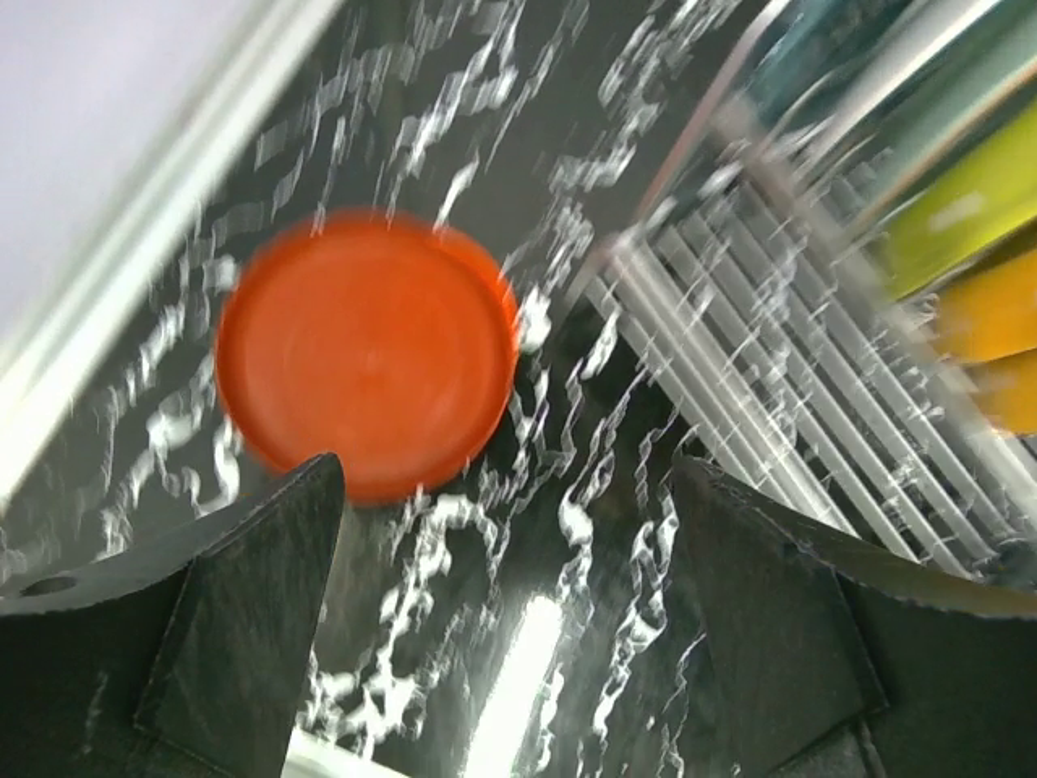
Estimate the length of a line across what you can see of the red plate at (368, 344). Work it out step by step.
True size: about 17.2 cm
Edges: (232, 298), (505, 406)
Size in pixels = sqrt((505 - 232)^2 + (406 - 298)^2) = 294 px
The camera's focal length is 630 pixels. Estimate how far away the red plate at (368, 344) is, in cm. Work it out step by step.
Depth = focal length * true size / size in pixels = 630 * 17.2 / 294 = 36.9 cm
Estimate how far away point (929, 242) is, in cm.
20.6
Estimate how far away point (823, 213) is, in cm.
25.1
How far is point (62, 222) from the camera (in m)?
0.409
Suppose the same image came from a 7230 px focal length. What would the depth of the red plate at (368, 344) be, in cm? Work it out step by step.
Depth = focal length * true size / size in pixels = 7230 * 17.2 / 294 = 423.0 cm
